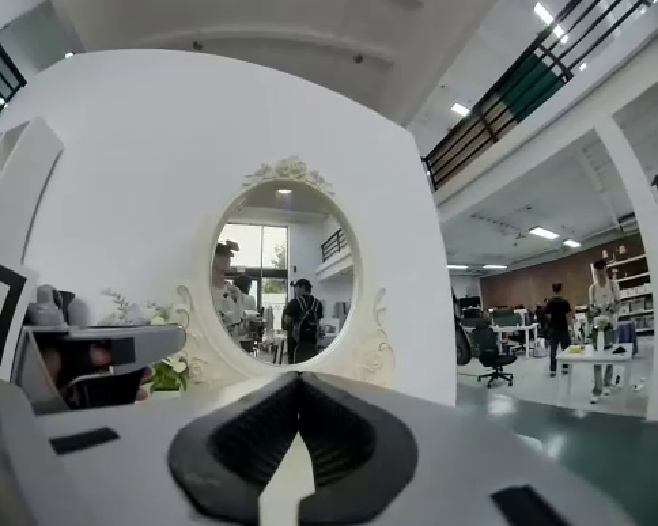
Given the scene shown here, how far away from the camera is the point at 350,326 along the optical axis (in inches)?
23.53

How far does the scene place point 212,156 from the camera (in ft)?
2.00

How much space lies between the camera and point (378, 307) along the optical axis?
0.64m

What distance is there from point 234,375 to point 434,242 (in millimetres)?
880

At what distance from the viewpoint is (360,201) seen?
28.77 inches

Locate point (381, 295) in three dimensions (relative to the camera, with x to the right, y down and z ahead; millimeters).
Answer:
(168, 103, 648)

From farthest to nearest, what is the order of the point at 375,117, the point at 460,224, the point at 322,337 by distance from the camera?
the point at 460,224, the point at 375,117, the point at 322,337

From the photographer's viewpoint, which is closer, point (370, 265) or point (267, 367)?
point (267, 367)

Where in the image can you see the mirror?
(283, 294)

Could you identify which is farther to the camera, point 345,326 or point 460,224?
point 460,224

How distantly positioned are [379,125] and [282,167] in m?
0.67

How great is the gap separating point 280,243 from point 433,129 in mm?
5339

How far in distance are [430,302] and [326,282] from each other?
41.0 centimetres

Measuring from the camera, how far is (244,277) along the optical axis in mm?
563

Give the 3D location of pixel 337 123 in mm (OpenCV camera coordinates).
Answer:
(53, -641, 853)

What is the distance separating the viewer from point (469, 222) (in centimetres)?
304.3

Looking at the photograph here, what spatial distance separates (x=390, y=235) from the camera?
2.438ft

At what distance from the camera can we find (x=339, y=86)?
3.52 m
